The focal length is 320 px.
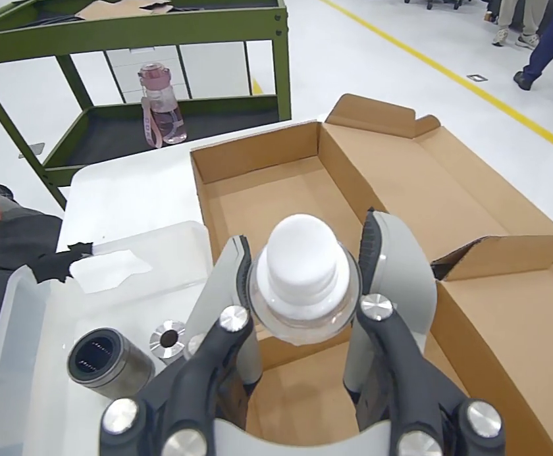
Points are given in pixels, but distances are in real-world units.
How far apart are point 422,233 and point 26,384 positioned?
0.441m

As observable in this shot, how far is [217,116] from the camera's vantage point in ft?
3.544

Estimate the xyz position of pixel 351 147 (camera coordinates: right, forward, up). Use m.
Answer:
(0.113, 0.476, 0.125)

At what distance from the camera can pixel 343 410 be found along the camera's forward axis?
0.293m

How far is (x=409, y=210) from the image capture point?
0.376 m

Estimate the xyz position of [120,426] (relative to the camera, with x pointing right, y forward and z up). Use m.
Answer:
(-0.034, 0.070, -0.043)

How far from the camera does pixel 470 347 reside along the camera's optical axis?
10.58 inches

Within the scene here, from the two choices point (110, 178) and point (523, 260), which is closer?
point (523, 260)

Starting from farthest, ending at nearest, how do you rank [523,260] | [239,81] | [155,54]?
[239,81] → [155,54] → [523,260]

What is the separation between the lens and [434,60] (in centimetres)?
226.5

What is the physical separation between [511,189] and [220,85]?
1.850 metres

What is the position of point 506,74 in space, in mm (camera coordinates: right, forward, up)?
(1668, 2074, 1142)

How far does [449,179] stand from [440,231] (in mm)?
177

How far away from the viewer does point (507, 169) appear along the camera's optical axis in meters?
1.356

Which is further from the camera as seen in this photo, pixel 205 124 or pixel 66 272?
pixel 205 124

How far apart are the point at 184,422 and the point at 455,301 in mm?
287

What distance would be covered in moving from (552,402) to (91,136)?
1.241m

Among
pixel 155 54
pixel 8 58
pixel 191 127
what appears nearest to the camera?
pixel 8 58

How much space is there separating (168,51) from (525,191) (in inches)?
76.97

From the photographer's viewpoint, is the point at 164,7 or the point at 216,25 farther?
the point at 164,7

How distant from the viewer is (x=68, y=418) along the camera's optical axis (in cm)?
33.0

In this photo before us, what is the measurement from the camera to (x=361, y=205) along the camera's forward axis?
43.5cm

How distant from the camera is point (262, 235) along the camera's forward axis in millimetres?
456
